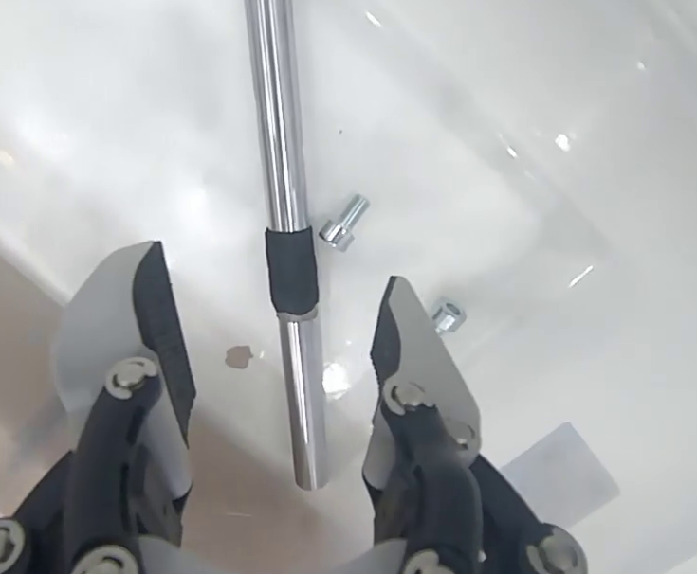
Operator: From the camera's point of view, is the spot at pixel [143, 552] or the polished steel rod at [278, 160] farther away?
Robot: The polished steel rod at [278, 160].
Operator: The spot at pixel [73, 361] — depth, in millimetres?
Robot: 89 mm.
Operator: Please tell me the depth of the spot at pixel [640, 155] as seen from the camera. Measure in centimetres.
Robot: 17.9 cm.
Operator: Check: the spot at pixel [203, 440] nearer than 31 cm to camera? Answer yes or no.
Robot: Yes.
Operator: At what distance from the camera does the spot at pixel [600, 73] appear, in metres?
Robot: 0.168 m.
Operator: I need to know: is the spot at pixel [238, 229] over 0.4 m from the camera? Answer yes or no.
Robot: No.
